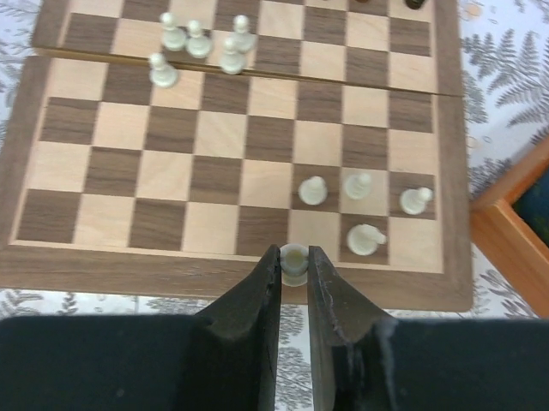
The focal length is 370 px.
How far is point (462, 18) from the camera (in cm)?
30.5
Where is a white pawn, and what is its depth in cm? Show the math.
Location: (164, 73)
Edge pixels: (163, 57), (163, 87)
Size in the image = 87 - 57 = 30 px
Real size ≈ 1.9 cm
Depth = focal length * real size / size in the image = 370 * 1.9 / 30 = 23.4 cm
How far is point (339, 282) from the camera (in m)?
0.103
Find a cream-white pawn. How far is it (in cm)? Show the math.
Location: (365, 239)
Edge pixels: (350, 250), (376, 228)
Size in the image = sqrt((376 - 350)^2 + (250 - 228)^2) = 34 px
Real size ≈ 2.1 cm
Depth = focal length * real size / size in the image = 370 * 2.1 / 34 = 22.9 cm
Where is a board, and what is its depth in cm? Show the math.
Location: (373, 43)
Edge pixels: (36, 47), (459, 47)
Size in the image = 459 - 36 = 423 px
Real size ≈ 28.6 cm
Depth = focal length * real size / size in the image = 370 * 28.6 / 423 = 25.0 cm
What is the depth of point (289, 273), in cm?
15.0
